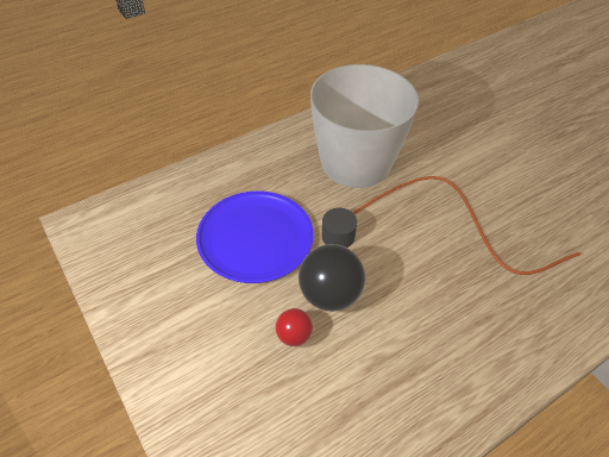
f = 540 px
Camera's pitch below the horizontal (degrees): 51 deg
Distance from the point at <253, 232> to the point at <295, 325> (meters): 0.162 metres
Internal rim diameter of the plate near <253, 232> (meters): 0.136 metres
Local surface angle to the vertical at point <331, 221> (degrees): 89 deg
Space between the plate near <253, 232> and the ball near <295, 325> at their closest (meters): 0.051 metres
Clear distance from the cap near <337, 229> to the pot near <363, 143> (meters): 0.058 metres
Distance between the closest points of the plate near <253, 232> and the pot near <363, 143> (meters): 0.067 metres
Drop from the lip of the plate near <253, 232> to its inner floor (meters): 0.008 metres
